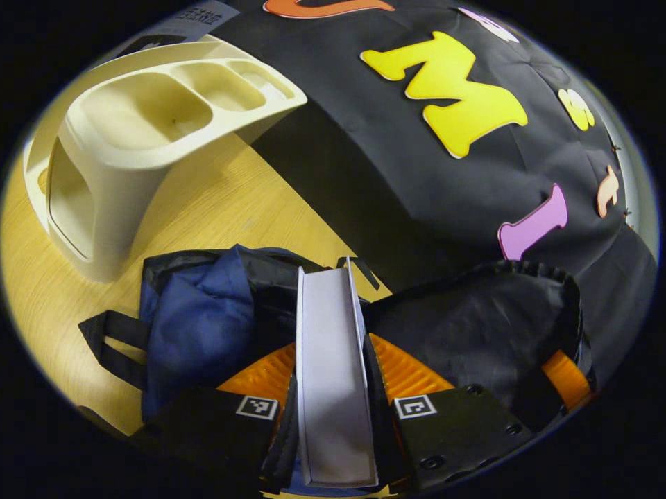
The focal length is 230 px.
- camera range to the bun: no bun visible
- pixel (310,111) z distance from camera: 14.2 inches
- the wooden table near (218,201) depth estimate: 10.9 inches
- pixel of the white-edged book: (332,326)
